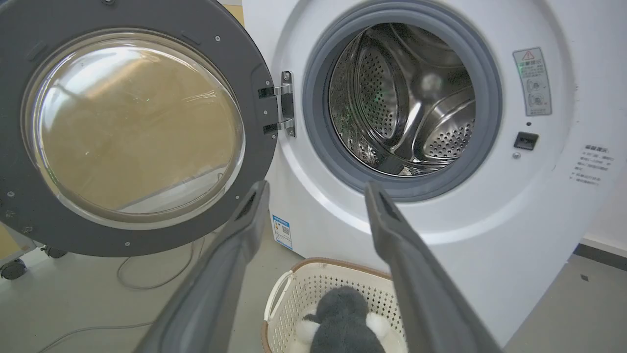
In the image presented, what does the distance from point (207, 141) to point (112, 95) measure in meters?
0.148

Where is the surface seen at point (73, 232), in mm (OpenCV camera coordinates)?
(-386, 92, 370)

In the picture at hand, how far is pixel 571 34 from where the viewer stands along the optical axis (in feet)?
0.768

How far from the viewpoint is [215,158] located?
44.7 cm

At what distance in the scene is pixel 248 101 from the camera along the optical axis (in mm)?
461

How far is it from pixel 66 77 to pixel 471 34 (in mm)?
526

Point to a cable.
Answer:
(146, 288)

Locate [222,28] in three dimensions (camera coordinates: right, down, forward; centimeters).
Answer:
(-14.8, -24.0, 38.7)

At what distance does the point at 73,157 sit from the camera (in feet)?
1.078

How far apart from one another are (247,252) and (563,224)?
42.2cm

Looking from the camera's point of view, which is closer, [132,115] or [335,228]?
[132,115]

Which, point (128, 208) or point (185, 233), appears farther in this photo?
point (185, 233)

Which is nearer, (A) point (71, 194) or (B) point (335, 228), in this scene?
(A) point (71, 194)

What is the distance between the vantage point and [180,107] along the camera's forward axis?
383 millimetres

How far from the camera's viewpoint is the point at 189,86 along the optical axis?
14.94 inches

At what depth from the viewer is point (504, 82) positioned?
0.984ft

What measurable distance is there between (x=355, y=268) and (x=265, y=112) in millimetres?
402

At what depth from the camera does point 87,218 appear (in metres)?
0.376
